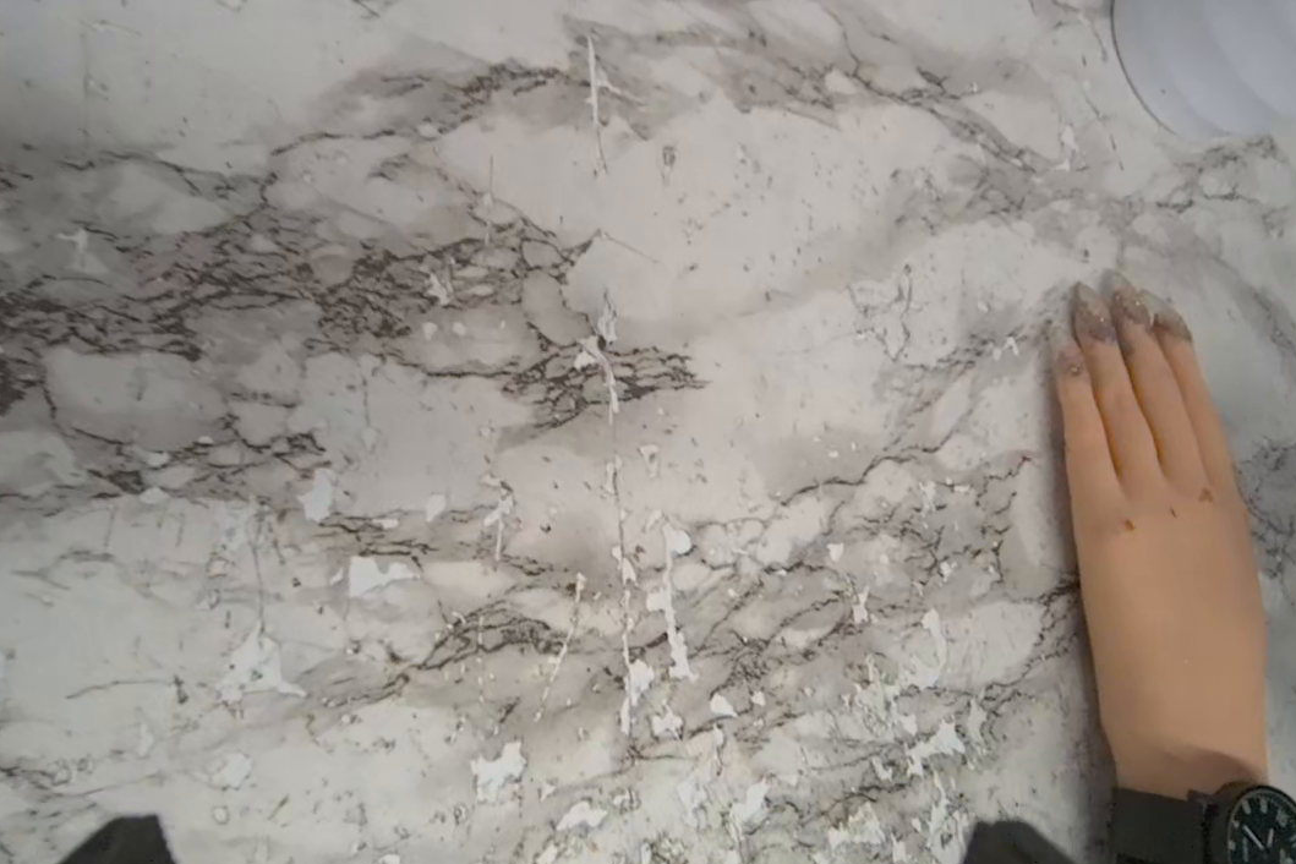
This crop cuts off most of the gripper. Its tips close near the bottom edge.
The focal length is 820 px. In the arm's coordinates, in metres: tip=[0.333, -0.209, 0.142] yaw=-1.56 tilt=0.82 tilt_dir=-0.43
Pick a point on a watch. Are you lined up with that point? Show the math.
Watch: at (1268, 838)
Where the gripper would land if it went straight down: (344, 725)
Error right in the image ≈ 0.284 m
Error up in the image ≈ -0.040 m
Image right, in the arm's axes = (cos(yaw), sin(yaw)) = (cos(-1.56), sin(-1.56)) = (0.011, -1.000)
Image up, in the arm's axes = (-sin(yaw), cos(yaw)) = (1.000, 0.011)
Move = error right × image right + error up × image up = 0.284 × (0.011, -1.000) + (-0.040) × (1.000, 0.011) = (-0.037, -0.284) m
New position = tip + move = (0.333, -0.209) + (-0.037, -0.284) = (0.296, -0.493) m
Length of the move = √((-0.037)² + (-0.284)²) = 0.286 m
Lined up (within 0.02 m)? 0.286 ≥ 0.02, so no
